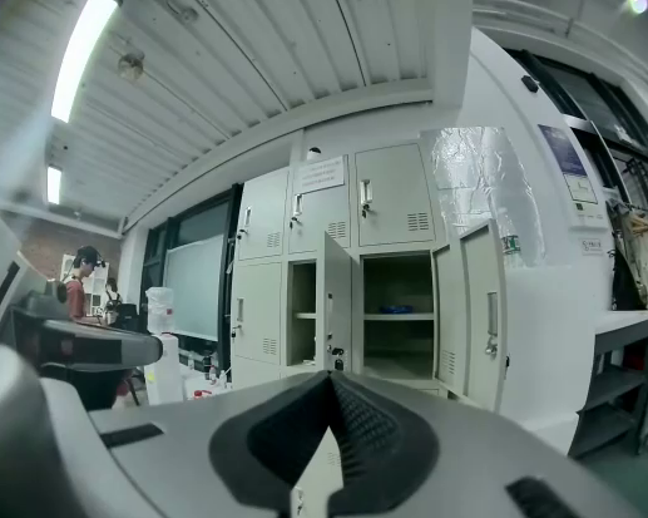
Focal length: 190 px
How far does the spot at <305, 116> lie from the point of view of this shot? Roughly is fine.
The spot at <305, 116> sits about 150 centimeters away.
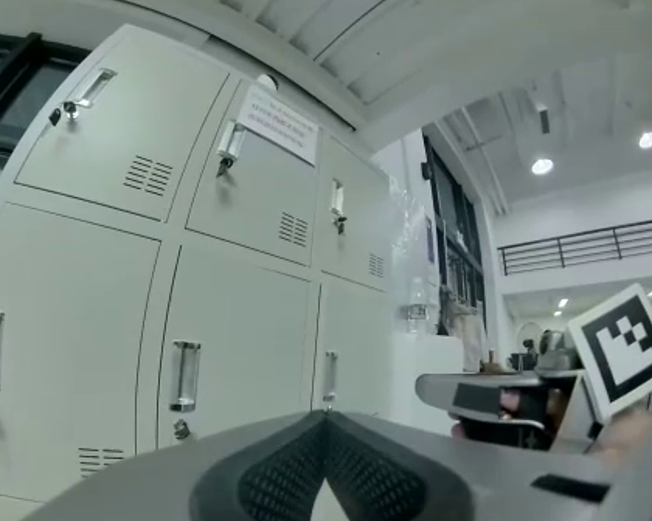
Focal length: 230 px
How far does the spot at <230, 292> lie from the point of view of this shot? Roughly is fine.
The spot at <230, 292> sits about 38 centimeters away.
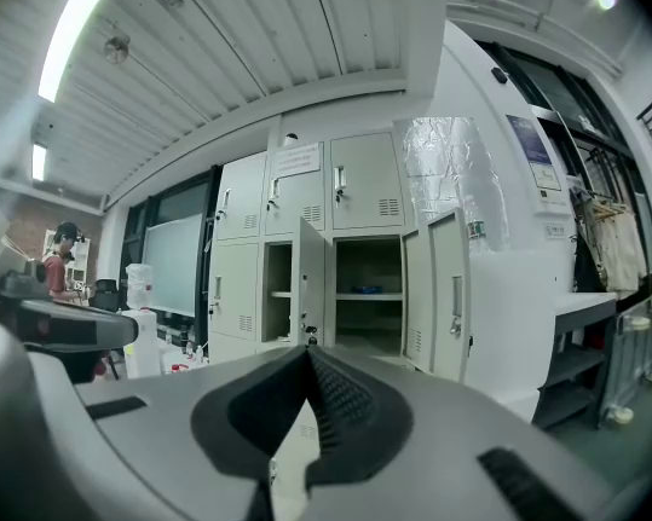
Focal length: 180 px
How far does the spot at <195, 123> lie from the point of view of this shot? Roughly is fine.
The spot at <195, 123> sits about 150 centimeters away.
